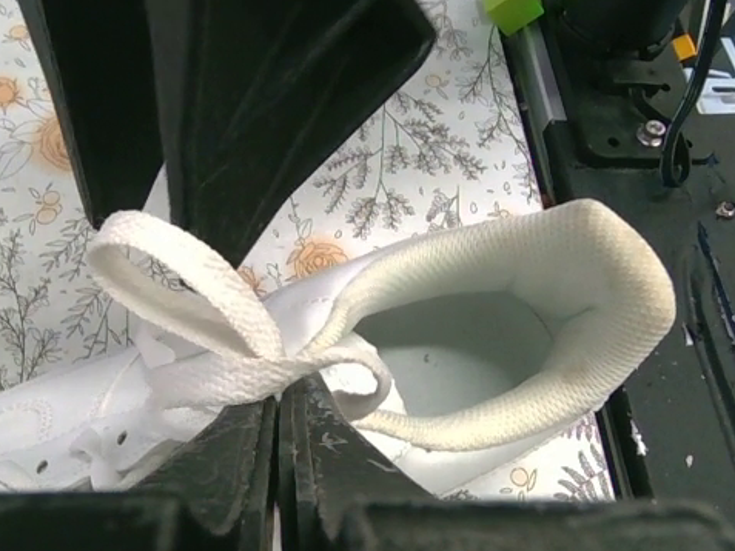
the depth at the spot at (117, 28)? [millimetres] Digits only.
154
Tell me how far it is between the spot at (632, 267) and the spot at (74, 473). [millimetres] Digits only.
163
In terms of depth, which comes first from the camera: the spot at (312, 450) or the spot at (74, 473)?
spot at (312, 450)
How far apart, point to point, are the spot at (117, 28) and the spot at (253, 65)? [millimetres] Digits only.
47
need distance the spot at (369, 2) to the spot at (429, 365)
[millimetres] Digits only.
181
